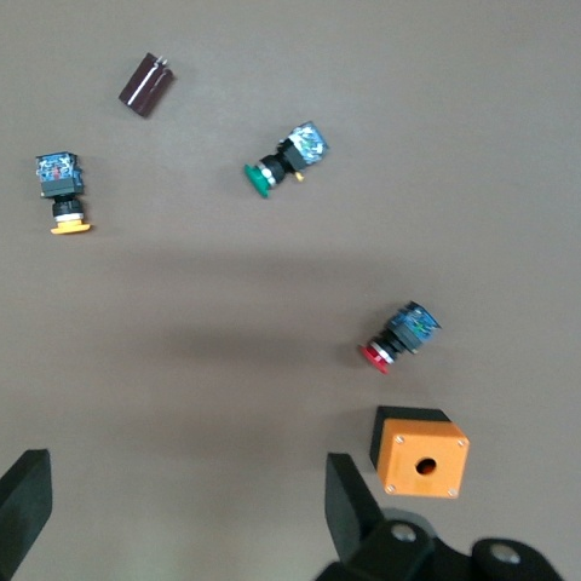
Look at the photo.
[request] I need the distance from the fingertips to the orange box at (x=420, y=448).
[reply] The orange box at (x=420, y=448) is 15.5 inches away.
